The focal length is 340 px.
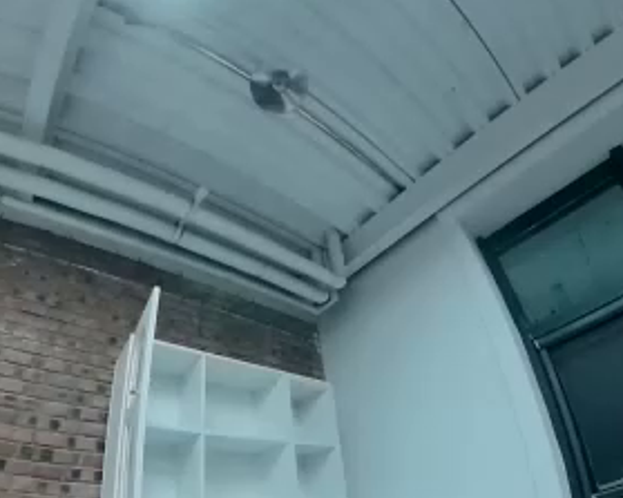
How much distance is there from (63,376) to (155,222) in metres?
0.775

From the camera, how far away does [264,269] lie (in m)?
1.788

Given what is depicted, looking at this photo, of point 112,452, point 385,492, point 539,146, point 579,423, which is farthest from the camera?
point 539,146

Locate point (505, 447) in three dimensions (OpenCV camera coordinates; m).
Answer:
(0.809, 0.724, 1.105)

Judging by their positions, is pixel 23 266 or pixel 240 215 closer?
pixel 23 266

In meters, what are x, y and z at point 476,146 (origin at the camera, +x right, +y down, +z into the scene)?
(0.853, -0.569, 1.790)

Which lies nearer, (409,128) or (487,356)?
(487,356)

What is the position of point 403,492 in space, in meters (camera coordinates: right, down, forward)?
(0.473, 1.098, 1.286)

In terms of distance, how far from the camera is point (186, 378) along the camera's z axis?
123.1cm

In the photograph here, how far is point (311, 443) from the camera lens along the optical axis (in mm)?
1230

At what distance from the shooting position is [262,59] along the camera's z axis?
145.3cm

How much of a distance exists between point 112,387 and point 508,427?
1.589 m

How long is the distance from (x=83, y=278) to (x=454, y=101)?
6.373 feet

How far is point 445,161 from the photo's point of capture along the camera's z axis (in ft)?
6.247

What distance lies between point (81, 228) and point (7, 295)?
44.6 cm

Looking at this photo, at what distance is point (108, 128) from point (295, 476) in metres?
1.771

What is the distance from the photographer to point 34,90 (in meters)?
1.094

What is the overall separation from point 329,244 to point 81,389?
1.597m

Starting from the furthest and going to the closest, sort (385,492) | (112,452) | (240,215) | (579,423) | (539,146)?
(240,215) → (539,146) → (385,492) → (579,423) → (112,452)

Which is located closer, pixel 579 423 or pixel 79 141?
pixel 579 423

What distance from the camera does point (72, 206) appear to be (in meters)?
1.283

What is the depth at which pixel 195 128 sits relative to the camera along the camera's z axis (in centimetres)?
160.9

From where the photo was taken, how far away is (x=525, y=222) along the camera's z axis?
6.099 ft
